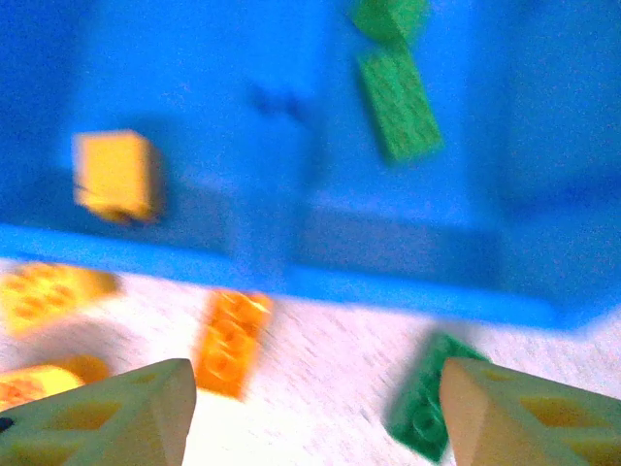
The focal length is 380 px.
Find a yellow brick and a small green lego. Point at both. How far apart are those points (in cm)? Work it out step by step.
Yellow brick: at (117, 162), depth ≈ 19.8 cm
Small green lego: at (389, 21), depth ≈ 23.2 cm
Difference in the image plane ≈ 17.6 cm
Depth difference = 23.2 − 19.8 = 3.4 cm
Straight-line distance = √(difference in the image plane² + depth difference²) = √(17.6² + 3.4²) = 17.9 cm
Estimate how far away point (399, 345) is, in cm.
22.9
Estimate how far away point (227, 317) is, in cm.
20.7
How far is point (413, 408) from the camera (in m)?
0.208
